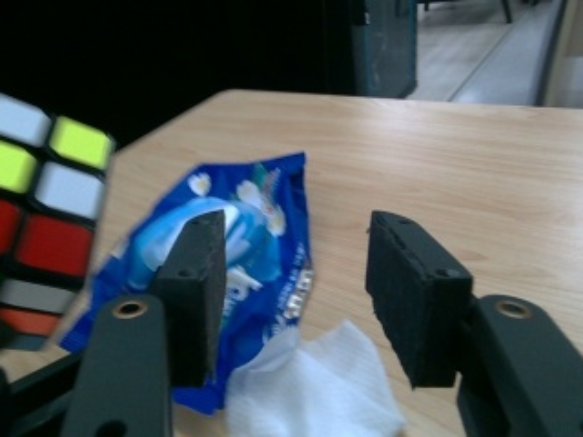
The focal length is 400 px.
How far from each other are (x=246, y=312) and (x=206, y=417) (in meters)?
0.061

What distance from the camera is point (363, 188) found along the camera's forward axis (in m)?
0.367

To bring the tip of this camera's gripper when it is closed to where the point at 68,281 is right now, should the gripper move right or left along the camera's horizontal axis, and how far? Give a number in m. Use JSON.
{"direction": "left", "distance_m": 0.058}

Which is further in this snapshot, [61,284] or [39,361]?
[39,361]

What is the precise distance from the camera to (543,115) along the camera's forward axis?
1.361 feet

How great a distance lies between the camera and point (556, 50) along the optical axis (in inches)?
53.46

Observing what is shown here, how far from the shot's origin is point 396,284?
85 mm

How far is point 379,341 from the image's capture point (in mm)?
238

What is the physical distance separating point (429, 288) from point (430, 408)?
0.531ft

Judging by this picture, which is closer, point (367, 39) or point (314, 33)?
point (314, 33)

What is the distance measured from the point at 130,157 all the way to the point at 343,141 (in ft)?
0.938

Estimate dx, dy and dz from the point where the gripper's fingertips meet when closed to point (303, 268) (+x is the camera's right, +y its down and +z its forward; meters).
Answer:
(0.007, 0.029, 0.170)

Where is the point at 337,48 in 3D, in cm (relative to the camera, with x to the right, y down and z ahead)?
(16.0, -59.8, 140.0)

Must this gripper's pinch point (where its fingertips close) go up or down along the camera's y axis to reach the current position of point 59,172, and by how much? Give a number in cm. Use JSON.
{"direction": "up", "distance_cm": 2.0}

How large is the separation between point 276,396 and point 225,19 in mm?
1487

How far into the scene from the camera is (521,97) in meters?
1.828

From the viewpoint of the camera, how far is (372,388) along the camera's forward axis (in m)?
0.215

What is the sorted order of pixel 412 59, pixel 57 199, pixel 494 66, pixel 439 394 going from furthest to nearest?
pixel 494 66, pixel 412 59, pixel 439 394, pixel 57 199

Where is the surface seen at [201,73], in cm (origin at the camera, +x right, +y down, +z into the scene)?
(-32.4, -51.8, 139.6)

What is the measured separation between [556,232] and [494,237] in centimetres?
3.9

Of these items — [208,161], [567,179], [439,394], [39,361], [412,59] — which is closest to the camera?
[439,394]

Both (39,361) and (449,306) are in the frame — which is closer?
(449,306)

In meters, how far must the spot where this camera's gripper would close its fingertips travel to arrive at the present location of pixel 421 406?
0.143

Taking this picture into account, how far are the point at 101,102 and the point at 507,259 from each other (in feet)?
3.753

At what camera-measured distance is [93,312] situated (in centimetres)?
24.3

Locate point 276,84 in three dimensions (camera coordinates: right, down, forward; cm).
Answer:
(-6.2, -51.8, 152.9)

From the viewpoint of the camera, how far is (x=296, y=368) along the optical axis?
0.232 metres
